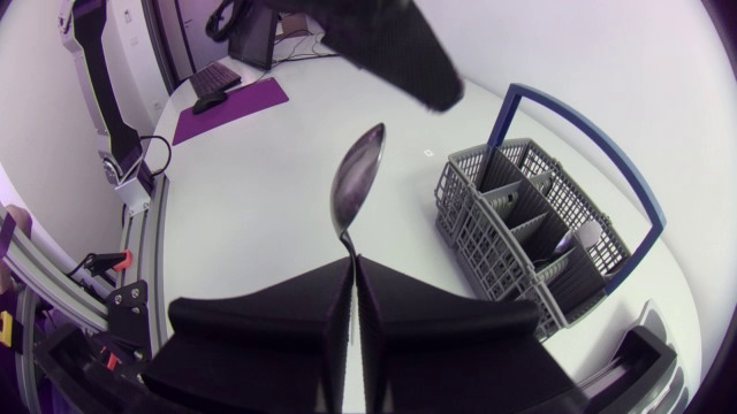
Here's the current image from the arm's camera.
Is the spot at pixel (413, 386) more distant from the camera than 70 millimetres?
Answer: no
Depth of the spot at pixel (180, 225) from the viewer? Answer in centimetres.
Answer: 37.8
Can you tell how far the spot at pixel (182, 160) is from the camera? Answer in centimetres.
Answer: 51.4
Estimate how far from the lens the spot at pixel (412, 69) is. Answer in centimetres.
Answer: 8.8
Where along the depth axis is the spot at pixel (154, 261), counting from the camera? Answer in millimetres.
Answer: 301
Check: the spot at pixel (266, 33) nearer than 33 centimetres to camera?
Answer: no
